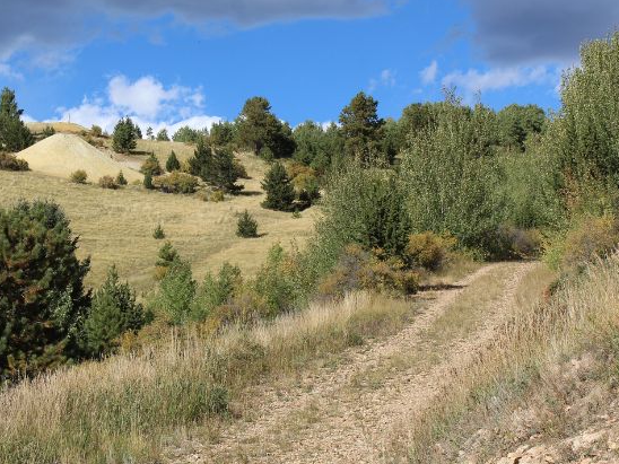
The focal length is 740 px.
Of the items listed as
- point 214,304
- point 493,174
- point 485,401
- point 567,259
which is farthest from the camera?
point 493,174

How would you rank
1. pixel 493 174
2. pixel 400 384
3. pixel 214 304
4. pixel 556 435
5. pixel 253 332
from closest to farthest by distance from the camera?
pixel 556 435
pixel 400 384
pixel 253 332
pixel 214 304
pixel 493 174

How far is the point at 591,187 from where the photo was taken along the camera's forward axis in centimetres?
2545

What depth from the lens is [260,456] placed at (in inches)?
317

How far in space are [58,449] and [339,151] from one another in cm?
7163

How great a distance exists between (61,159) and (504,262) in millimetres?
59078

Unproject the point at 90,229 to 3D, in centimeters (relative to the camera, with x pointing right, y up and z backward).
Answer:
(-1576, 16, -5235)

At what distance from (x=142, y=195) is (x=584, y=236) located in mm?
55455

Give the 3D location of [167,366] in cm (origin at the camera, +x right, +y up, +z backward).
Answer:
(-203, -192, -1047)

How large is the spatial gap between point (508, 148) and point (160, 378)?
65259 millimetres

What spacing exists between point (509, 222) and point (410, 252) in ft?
52.4

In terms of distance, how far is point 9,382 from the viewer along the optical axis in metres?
13.2

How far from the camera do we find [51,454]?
7595mm

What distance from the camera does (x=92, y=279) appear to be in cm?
3900

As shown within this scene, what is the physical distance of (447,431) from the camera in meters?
6.82

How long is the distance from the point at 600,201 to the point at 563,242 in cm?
344

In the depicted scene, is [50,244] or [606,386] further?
[50,244]

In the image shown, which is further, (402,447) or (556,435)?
(402,447)

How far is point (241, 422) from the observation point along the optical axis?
9.38m

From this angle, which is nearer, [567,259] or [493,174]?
[567,259]

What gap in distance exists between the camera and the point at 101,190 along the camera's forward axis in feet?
226

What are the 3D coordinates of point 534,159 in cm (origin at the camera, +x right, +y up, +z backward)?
(1135, 366, -3802)

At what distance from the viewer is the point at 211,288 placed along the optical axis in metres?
22.3
